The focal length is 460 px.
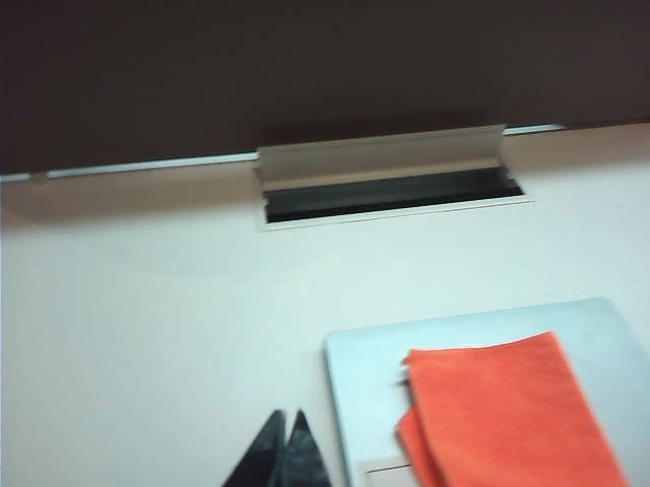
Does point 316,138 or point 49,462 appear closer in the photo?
point 49,462

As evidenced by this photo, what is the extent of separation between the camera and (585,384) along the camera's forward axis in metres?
0.459

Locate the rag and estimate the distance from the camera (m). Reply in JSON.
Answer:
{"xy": [504, 410], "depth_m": 0.420}

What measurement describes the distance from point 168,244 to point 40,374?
0.209 m

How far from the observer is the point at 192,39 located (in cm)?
56.2

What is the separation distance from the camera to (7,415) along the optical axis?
0.453m

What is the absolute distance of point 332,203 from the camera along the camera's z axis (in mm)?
675

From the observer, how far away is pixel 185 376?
483mm

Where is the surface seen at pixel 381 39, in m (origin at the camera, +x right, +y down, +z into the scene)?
(0.061, -0.265, 0.596)

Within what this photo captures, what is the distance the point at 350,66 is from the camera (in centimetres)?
61.9

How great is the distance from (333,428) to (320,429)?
0.042ft

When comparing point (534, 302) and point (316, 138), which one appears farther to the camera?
point (316, 138)

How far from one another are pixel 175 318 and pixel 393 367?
256 mm

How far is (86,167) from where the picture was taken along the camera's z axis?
0.714m

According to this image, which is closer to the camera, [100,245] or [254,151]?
[100,245]

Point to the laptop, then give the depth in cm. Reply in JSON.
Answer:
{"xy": [367, 385], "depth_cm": 45.5}

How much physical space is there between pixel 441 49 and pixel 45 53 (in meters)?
0.495

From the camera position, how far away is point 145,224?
64.1 cm

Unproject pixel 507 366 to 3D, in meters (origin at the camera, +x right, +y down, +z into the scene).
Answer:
(0.167, 0.118, 0.446)
